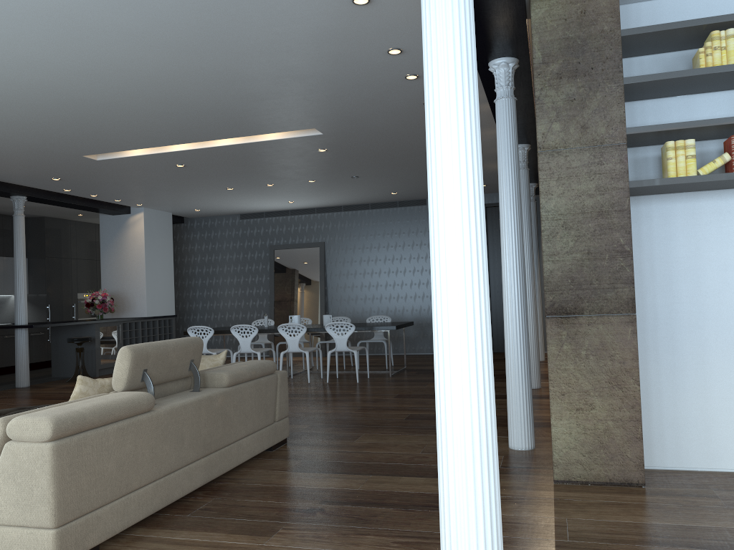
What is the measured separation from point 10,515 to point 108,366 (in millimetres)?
8544

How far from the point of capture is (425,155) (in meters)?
8.44

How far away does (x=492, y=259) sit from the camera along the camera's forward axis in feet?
39.3

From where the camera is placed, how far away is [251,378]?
4600mm

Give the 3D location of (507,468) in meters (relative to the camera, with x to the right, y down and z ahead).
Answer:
(0.93, 1.27, 4.19)

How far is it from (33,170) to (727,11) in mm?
7996

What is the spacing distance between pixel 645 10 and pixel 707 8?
0.36 meters

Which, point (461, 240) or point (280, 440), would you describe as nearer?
point (461, 240)

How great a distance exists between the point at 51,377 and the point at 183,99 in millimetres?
7184

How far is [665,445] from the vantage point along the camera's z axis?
4012 millimetres

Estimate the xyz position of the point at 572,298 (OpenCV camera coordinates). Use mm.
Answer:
(1227, 139, 3798)

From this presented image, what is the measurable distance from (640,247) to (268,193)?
25.6 ft

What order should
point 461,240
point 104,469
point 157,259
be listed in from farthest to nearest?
point 157,259 → point 104,469 → point 461,240

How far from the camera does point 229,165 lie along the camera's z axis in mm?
8531

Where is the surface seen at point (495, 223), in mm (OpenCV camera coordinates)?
(2427, -967, 11992)

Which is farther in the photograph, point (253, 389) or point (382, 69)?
point (382, 69)

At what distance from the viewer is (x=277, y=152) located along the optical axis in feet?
26.0

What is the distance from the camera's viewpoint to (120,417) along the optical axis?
3.19 metres

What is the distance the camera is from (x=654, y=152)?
160 inches

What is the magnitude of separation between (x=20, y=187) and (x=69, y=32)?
6197 mm

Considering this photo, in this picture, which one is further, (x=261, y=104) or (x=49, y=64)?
(x=261, y=104)

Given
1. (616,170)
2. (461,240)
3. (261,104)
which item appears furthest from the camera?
(261,104)

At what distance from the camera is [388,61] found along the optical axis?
4.97 meters
